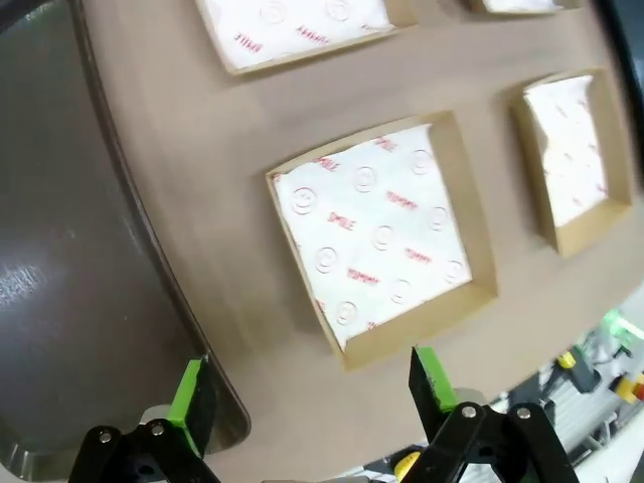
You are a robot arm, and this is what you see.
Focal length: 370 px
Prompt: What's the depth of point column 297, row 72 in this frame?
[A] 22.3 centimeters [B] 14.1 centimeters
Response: [A]

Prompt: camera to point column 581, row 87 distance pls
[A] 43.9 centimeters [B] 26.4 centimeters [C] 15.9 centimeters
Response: [B]

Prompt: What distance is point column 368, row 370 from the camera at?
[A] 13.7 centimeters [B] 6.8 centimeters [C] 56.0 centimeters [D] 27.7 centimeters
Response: [D]

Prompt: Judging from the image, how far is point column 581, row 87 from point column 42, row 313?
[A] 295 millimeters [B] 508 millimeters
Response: [B]

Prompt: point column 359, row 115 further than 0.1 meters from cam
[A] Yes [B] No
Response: [A]

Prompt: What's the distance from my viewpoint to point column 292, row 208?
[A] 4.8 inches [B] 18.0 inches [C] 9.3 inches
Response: [C]

